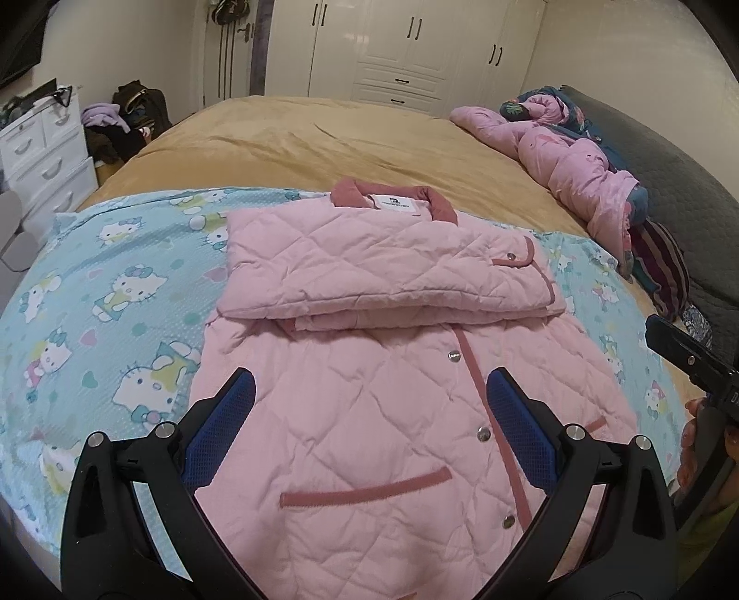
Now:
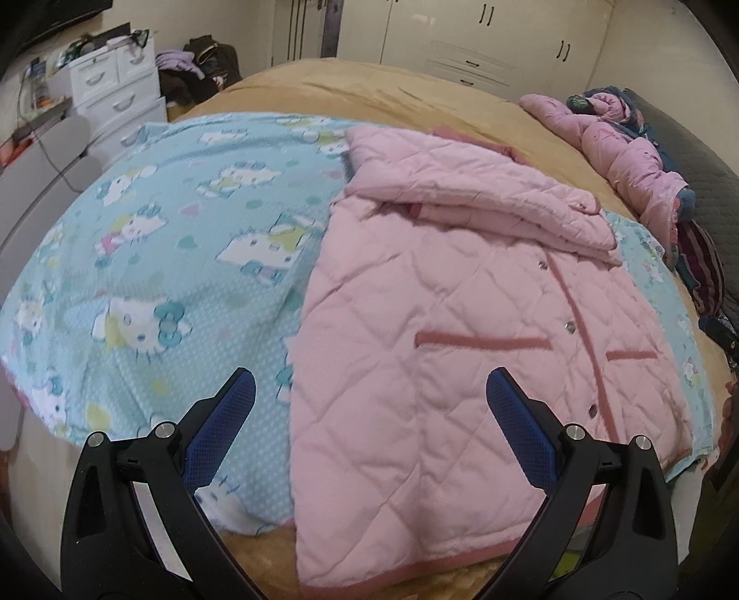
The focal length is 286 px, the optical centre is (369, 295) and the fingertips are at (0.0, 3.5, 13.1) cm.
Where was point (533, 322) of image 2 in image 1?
[427, 450]
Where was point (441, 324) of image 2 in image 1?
[306, 483]
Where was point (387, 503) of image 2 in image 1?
out of view
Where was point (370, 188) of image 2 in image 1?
[235, 310]
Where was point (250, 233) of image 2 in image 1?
[136, 369]
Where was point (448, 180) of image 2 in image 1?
[322, 283]
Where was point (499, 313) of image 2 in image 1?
[380, 451]
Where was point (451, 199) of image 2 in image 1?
[328, 308]
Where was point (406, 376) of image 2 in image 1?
[274, 536]
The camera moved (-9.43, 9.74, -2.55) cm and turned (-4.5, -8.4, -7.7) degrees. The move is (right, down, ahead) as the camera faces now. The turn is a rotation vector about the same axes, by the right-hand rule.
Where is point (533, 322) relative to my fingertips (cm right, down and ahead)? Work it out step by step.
Same point in image 1: (427, 450)
Lens distortion: too large to triangulate
Estimated depth ≈ 24.1 cm
Right of the camera ≈ 15.7 cm
Down from the camera ≈ 2.6 cm
From the fingertips = (right, down, depth) - fingertips = (15.7, 2.6, 24.1) - (0.0, 3.5, 13.1) = (15.7, -0.9, 11.0) cm
Is that point where the fingertips would close? no
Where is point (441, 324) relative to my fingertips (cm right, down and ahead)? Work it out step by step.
Same point in image 1: (306, 483)
Lens distortion: too large to triangulate
Estimated depth ≈ 21.9 cm
Right of the camera = (x - centre x) × depth / focal length = (441 - 369) × 21.9 / 286 = 5.5 cm
Down from the camera = (y - centre y) × depth / focal length = (324 - 295) × 21.9 / 286 = 2.2 cm
From the fingertips = (right, down, depth) - fingertips = (5.5, 2.2, 21.9) - (0.0, 3.5, 13.1) = (5.5, -1.3, 8.8) cm
Is that point where the fingertips would close? no
